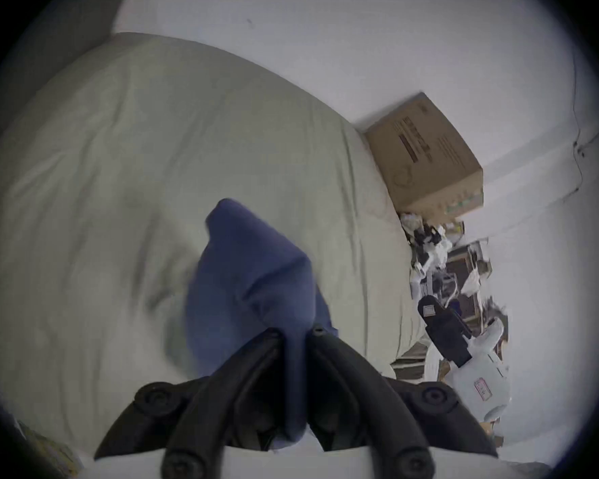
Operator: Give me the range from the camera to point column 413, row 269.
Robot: 75.9cm
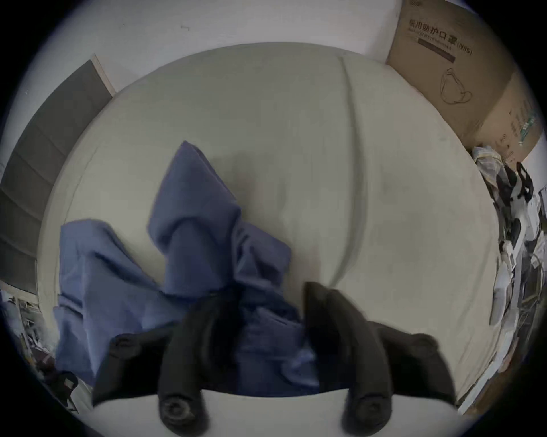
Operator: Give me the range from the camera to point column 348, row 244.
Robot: 11.6cm
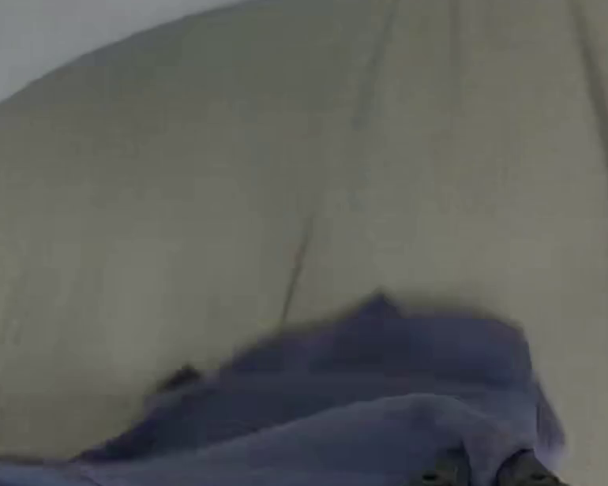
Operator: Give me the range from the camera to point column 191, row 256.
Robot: 31.5cm
